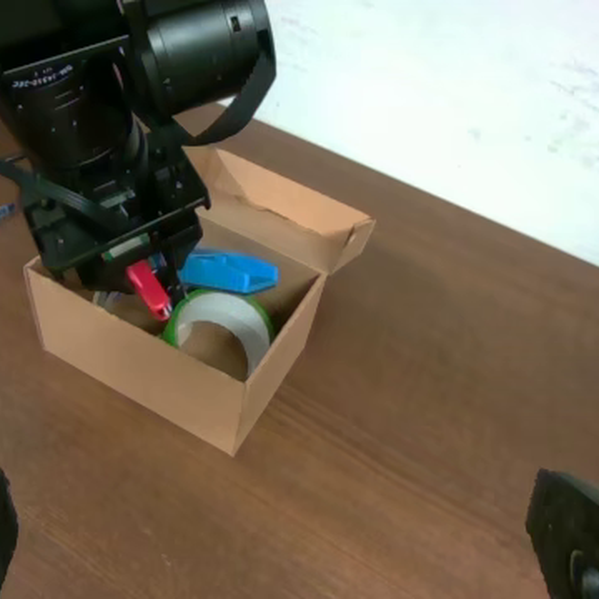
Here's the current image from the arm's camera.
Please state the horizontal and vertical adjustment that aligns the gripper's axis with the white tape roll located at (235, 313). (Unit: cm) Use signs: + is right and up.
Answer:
-3.8, -13.4
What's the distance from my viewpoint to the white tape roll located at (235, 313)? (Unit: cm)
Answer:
46.3
